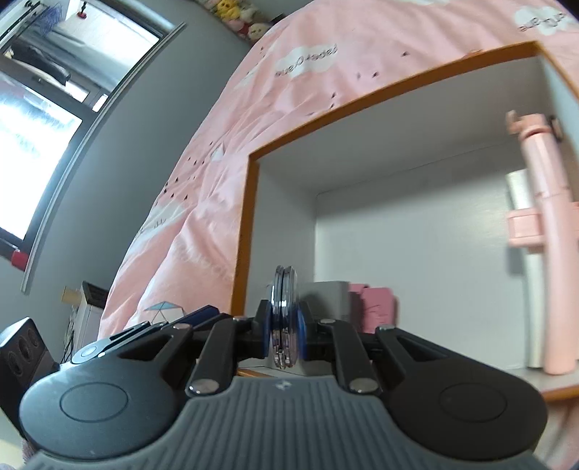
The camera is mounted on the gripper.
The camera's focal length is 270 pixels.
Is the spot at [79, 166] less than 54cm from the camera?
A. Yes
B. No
B.

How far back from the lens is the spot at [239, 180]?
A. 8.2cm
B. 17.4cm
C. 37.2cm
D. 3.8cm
C.

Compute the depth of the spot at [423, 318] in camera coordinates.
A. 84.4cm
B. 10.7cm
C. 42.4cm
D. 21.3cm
D.

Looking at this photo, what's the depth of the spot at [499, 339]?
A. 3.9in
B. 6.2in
B.

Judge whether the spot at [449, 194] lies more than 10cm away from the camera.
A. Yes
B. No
A.

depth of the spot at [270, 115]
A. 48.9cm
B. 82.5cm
A.

